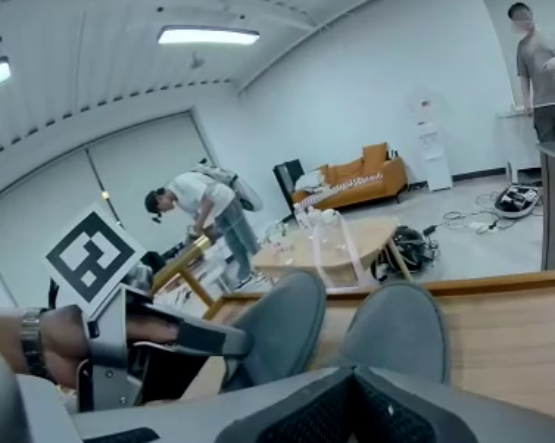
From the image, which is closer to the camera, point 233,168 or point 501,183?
point 501,183

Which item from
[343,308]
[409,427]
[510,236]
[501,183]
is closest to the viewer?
[409,427]

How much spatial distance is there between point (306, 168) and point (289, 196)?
2.007 feet

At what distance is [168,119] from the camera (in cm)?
361.5

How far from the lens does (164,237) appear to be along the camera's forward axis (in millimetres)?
3418

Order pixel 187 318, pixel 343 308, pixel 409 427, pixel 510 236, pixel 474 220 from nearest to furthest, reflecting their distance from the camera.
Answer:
pixel 409 427
pixel 187 318
pixel 343 308
pixel 510 236
pixel 474 220

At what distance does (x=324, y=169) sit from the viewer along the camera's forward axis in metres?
3.60

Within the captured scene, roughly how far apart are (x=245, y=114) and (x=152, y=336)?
459.5cm

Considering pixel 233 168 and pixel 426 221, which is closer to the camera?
pixel 426 221

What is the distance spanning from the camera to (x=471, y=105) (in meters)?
1.84

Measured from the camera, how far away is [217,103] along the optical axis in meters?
3.92

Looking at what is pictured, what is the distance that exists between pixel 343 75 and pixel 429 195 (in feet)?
6.65

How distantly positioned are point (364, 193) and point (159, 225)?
295.0 cm

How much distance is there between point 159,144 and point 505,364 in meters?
4.19

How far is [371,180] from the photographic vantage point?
267.2cm

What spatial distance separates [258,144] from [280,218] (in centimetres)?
144.4

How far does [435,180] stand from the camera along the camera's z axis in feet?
7.47

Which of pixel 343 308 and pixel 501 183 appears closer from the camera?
pixel 343 308

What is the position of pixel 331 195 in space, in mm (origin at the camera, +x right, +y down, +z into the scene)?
(741, -385, 3089)

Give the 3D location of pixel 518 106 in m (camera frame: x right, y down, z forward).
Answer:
(2.466, -1.479, 1.444)

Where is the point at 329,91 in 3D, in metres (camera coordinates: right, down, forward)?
(0.637, -1.917, 3.083)

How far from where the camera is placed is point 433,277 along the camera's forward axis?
1.05 metres

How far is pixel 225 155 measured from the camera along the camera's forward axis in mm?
3929
